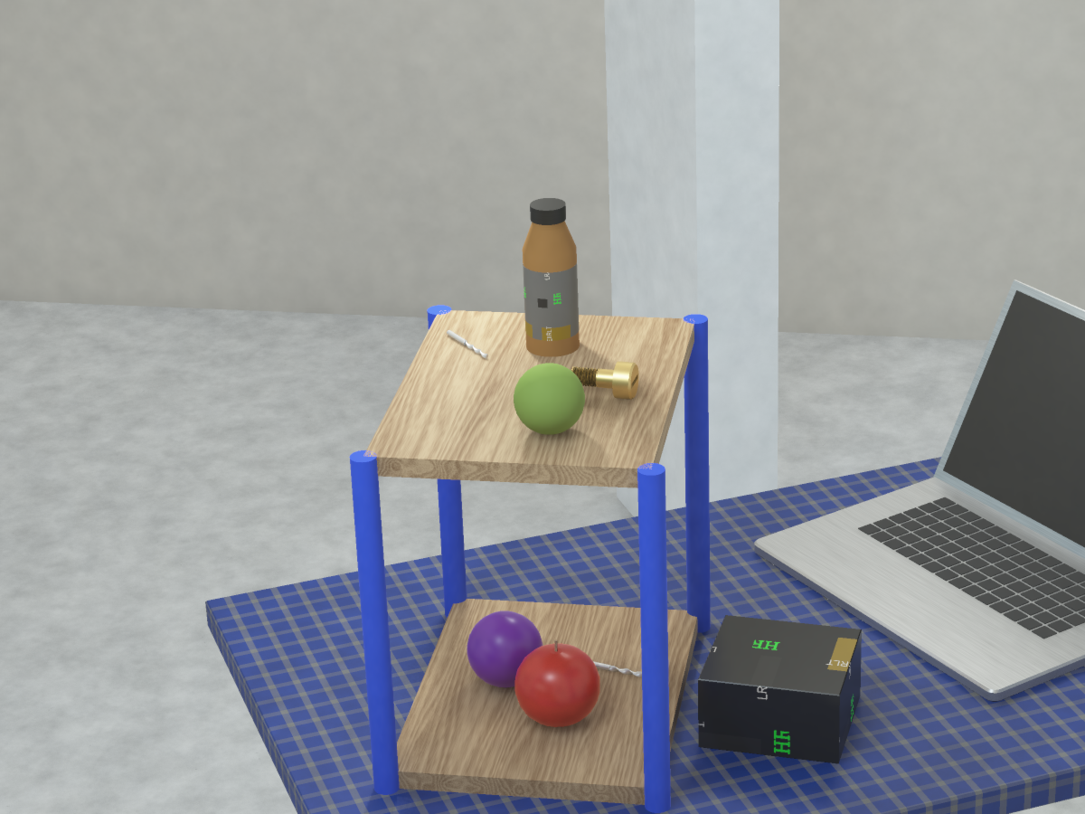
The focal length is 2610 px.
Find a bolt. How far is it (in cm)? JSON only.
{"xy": [612, 379], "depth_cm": 211.4}
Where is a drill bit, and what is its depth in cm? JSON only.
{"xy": [617, 669], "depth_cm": 230.2}
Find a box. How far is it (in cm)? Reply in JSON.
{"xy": [779, 688], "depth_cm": 217.4}
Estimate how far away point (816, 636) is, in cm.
224.9
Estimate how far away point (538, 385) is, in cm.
204.3
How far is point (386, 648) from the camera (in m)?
2.117
